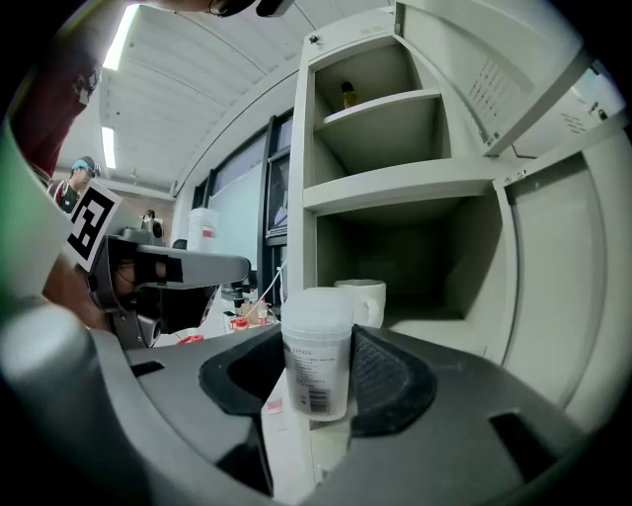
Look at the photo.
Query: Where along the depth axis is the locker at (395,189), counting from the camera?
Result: 15.2 cm
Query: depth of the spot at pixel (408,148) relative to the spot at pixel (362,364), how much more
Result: 27.0 cm
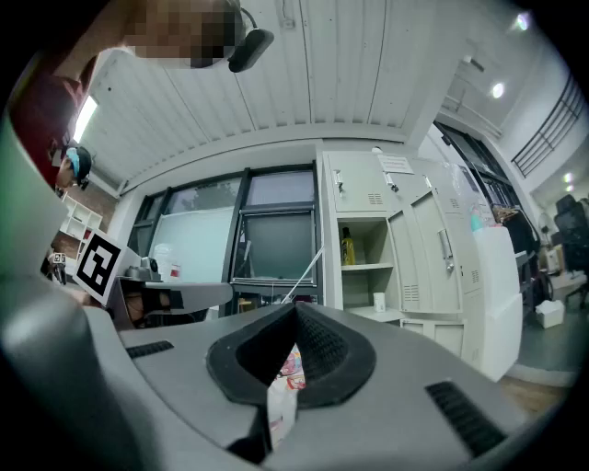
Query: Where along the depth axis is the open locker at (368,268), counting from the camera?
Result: 58.0 cm
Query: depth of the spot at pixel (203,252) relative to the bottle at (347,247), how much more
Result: 84.3 cm
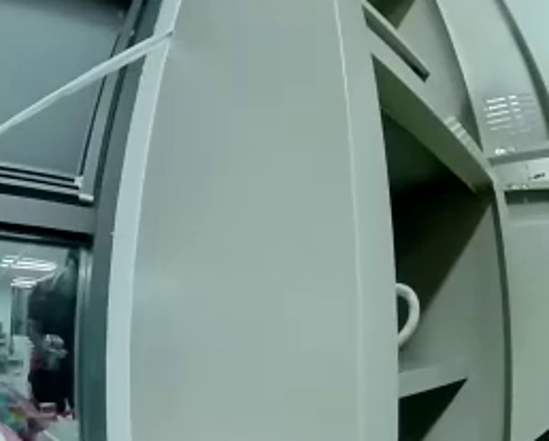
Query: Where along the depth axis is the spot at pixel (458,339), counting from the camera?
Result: 33.7 cm
